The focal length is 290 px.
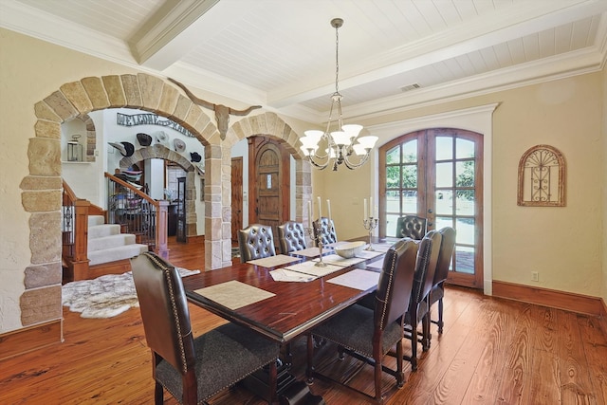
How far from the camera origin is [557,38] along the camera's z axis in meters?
2.72

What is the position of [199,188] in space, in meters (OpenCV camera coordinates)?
(-2.93, -0.40, 8.25)

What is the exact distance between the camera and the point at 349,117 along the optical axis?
15.9ft

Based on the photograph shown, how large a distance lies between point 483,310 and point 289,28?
3.47 metres

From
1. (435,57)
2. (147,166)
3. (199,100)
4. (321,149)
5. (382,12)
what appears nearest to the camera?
(382,12)

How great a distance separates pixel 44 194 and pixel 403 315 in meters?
2.90

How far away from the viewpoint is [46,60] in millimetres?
2381

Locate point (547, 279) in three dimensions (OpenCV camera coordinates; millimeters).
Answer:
(2766, 870, 3307)

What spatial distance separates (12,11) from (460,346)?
4374 millimetres

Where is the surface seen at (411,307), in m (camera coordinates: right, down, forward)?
(0.77, 0.76, 2.10)

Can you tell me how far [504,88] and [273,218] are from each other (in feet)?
13.5

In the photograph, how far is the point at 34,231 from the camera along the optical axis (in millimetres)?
2324

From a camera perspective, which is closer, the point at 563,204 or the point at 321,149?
the point at 563,204

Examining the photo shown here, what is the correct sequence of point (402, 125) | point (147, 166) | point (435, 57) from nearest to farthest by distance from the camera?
1. point (435, 57)
2. point (402, 125)
3. point (147, 166)

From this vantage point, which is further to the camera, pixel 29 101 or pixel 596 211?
pixel 596 211

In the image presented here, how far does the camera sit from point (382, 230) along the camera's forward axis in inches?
183

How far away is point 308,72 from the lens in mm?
3418

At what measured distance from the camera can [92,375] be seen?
2064 millimetres

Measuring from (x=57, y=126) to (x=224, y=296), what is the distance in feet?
7.00

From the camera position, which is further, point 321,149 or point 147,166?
point 147,166

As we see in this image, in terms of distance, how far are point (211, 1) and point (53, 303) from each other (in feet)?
8.74

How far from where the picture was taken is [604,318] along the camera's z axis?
2787 mm

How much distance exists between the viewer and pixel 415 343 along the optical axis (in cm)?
208
